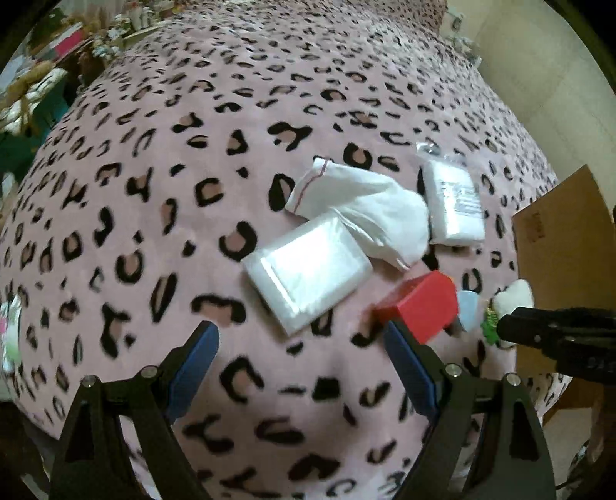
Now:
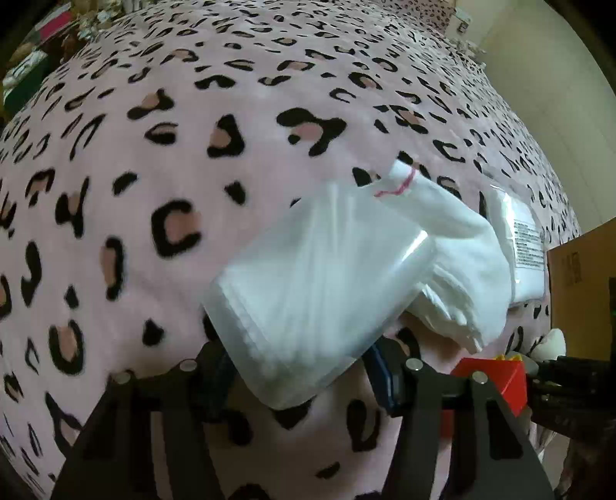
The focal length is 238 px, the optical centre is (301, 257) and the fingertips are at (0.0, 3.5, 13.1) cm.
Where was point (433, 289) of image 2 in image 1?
[357, 225]
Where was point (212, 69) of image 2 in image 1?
[225, 97]
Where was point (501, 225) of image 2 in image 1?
[432, 185]
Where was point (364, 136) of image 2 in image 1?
[323, 136]
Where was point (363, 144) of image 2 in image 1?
[322, 141]
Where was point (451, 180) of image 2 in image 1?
[390, 158]
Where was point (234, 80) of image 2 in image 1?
[240, 105]
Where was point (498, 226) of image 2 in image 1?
[430, 186]
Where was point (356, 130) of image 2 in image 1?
[319, 132]
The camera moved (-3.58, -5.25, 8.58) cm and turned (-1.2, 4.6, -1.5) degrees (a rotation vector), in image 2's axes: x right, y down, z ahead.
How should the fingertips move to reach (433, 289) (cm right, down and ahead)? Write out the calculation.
Same point in image 1: (357, 225)
Lens distortion: too large to triangulate
Depth ≈ 9.9 cm
Right of the camera ≈ 6.2 cm
Down from the camera ≈ 1.5 cm
Offset = (right, down, depth) - fingertips = (6.2, 1.5, 9.9) - (0.0, 3.5, 13.1) = (6.2, -2.0, -3.2) cm
If I closed now, would that point be between the fingertips? no
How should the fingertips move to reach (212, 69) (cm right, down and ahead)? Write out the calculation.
Same point in image 1: (225, 97)
Lens distortion: too large to triangulate
Depth ≈ 14.7 cm
Right of the camera ≈ -7.8 cm
Down from the camera ≈ -16.4 cm
Offset = (right, down, depth) - fingertips = (-7.8, -16.4, 14.7) - (0.0, 3.5, 13.1) = (-7.8, -19.9, 1.6) cm
If I closed now, would that point be between the fingertips? no
